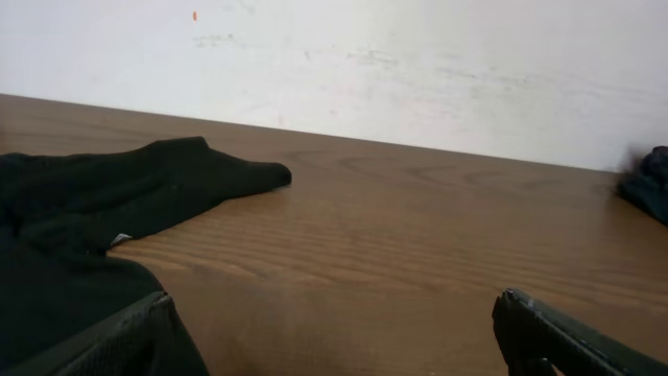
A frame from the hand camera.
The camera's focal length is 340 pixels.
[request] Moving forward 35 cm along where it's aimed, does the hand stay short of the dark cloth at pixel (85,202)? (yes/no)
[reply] No.
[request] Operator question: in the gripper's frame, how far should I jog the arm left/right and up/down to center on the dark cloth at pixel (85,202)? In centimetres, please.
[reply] Left: 24.9 cm and down: 8.6 cm.
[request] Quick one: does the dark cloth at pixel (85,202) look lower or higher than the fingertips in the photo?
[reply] Higher.
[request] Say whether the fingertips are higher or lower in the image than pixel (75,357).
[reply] Higher.
